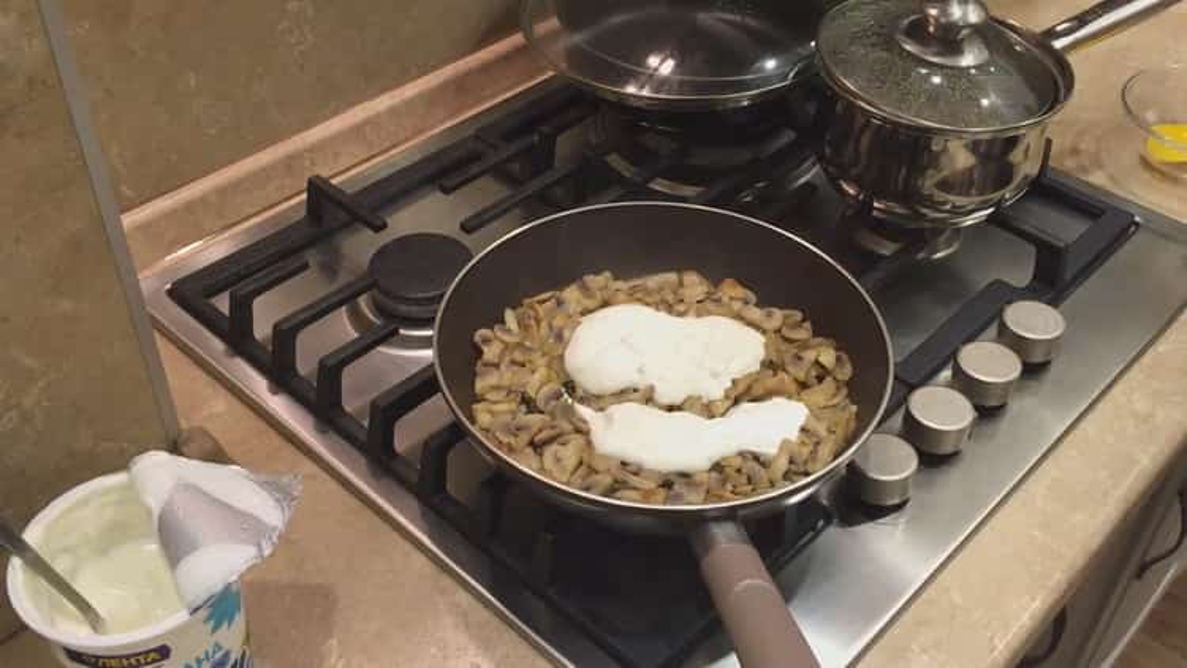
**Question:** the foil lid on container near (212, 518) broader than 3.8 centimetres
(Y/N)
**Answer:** Y

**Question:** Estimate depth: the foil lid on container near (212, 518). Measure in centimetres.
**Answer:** 86.8 centimetres.

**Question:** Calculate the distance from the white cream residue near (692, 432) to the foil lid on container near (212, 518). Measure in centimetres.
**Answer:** That's roughly 26.5 centimetres.

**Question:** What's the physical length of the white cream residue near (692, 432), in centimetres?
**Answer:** Somewhere around 11.3 centimetres.

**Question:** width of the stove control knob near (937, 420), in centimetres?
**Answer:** Something like 3.9 centimetres.

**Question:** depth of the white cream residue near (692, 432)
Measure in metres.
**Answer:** Estimated at 0.997 metres.

